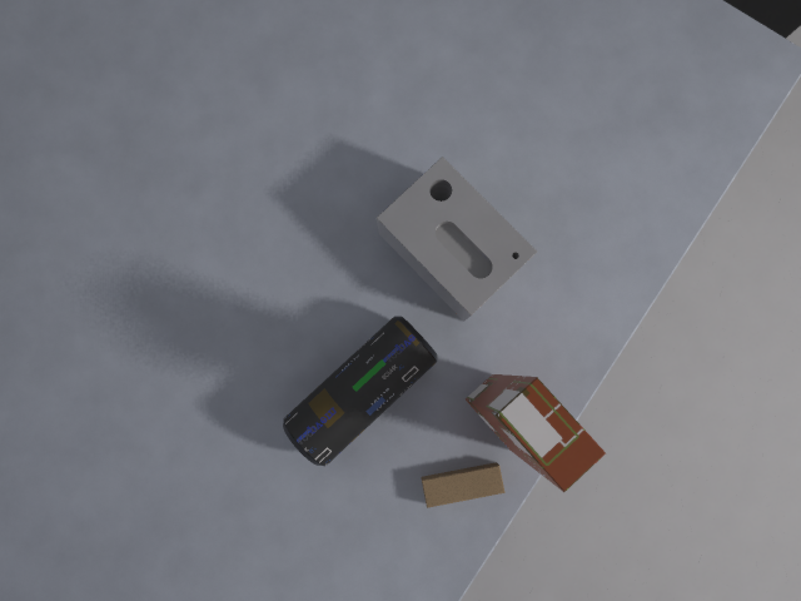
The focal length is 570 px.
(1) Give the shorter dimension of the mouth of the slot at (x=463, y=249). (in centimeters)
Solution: about 1.9 centimeters
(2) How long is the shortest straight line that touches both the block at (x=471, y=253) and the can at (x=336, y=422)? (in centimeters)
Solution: about 3.9 centimeters
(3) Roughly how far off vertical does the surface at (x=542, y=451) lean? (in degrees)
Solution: about 90°
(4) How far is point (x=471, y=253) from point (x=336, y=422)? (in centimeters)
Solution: about 17.5 centimeters
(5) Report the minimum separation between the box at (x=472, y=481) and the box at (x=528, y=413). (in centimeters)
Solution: about 1.6 centimeters
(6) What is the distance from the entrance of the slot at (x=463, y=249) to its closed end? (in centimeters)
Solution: about 1.0 centimeters
